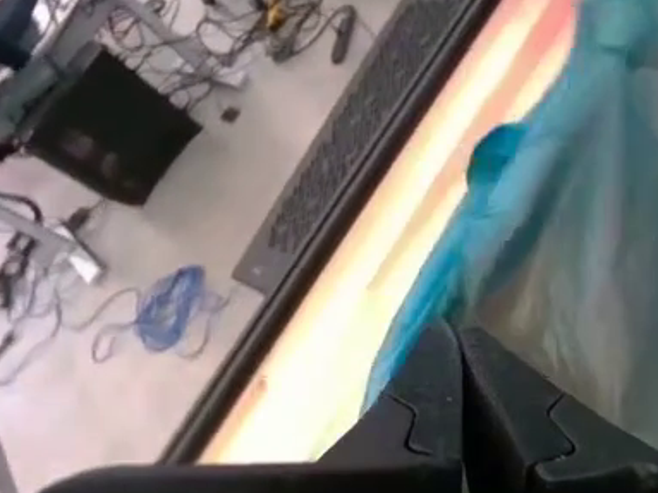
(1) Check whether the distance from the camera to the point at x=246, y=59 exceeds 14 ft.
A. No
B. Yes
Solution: A
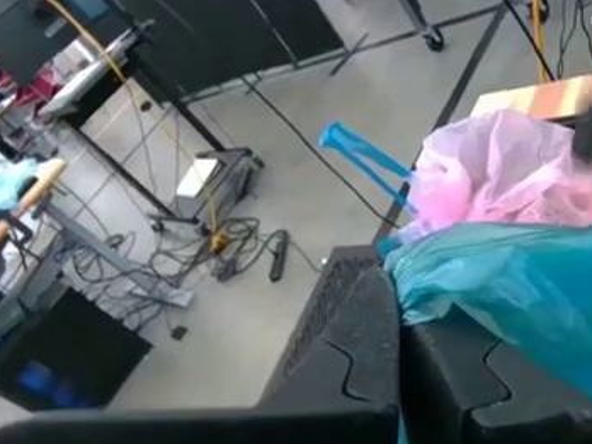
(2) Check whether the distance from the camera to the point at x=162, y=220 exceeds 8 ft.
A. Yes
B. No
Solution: A
